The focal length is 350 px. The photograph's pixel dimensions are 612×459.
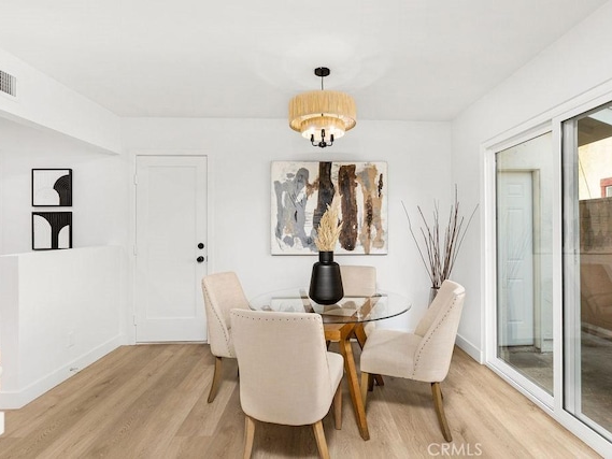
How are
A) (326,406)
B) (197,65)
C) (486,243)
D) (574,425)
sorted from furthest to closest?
(486,243) > (197,65) > (574,425) > (326,406)

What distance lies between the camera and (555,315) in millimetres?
2254

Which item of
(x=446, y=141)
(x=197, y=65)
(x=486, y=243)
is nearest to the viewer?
(x=197, y=65)

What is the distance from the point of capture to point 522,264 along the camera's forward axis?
111 inches

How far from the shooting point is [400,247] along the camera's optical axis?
3944mm

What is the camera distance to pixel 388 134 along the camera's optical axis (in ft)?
13.0

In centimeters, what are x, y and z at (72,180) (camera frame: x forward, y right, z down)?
(389, -250, -53)

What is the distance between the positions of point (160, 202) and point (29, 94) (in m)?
1.48

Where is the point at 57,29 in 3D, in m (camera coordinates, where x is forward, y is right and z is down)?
(2.23, -1.52, -1.23)

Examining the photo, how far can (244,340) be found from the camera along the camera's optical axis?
5.53 ft

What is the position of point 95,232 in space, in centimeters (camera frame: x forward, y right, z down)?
(390, -227, 4)

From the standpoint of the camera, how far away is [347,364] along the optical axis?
2.21 metres

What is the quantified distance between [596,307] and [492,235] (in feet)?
4.09

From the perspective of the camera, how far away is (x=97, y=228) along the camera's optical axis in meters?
3.90

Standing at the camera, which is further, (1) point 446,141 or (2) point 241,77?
(1) point 446,141

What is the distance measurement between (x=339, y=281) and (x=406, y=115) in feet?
7.22

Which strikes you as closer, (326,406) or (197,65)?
(326,406)

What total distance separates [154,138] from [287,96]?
65.7 inches

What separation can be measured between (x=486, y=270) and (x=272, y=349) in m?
2.42

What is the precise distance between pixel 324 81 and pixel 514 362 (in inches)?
112

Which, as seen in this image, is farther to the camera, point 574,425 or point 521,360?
point 521,360

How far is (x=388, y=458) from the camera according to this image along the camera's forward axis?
191 cm

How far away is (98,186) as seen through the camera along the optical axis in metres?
3.90
